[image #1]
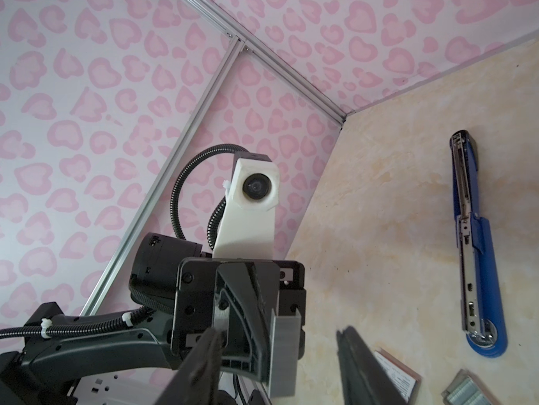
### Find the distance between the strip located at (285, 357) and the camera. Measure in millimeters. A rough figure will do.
121 mm

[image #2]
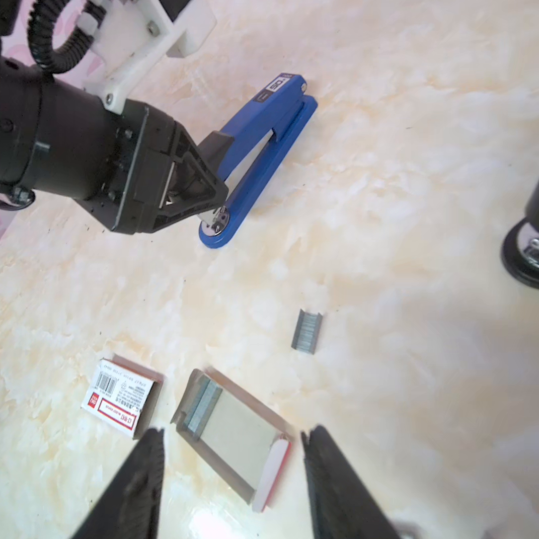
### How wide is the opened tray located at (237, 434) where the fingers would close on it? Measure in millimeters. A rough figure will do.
50 mm

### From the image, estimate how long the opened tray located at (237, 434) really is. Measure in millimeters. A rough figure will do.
82 mm

